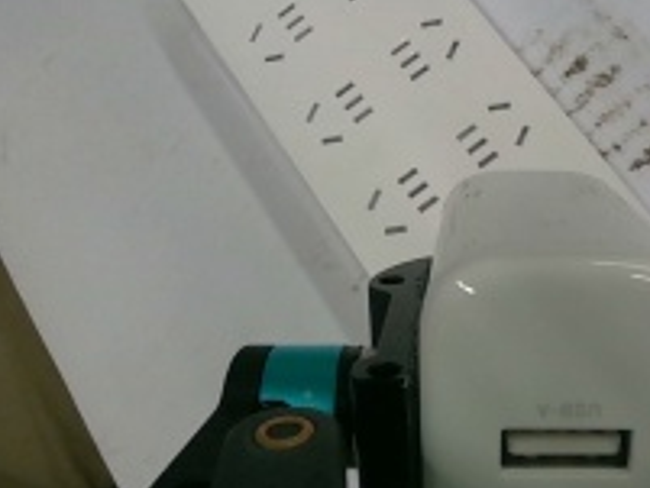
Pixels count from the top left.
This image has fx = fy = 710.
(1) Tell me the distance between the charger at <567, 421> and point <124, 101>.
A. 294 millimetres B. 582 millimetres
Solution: A. 294 millimetres
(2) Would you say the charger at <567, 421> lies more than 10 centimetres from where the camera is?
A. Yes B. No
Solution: B. No
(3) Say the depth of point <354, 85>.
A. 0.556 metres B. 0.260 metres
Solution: B. 0.260 metres
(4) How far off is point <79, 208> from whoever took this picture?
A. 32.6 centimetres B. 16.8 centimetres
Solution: A. 32.6 centimetres
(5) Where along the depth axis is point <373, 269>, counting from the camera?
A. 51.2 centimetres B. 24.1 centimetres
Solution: B. 24.1 centimetres
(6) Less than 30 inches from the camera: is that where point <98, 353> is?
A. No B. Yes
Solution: B. Yes
